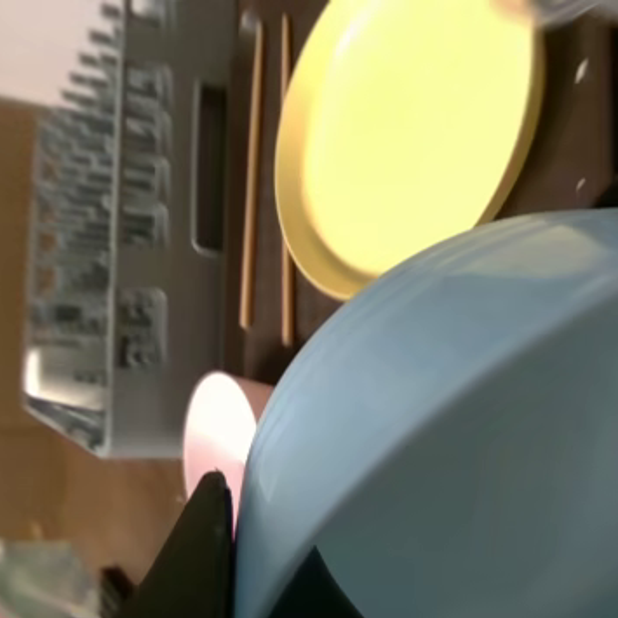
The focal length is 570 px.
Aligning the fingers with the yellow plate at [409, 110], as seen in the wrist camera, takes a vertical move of 4.4 cm up.
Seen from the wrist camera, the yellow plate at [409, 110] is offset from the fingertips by 9.0 cm to the right.
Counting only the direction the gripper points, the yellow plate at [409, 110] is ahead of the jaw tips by 23.9 cm.
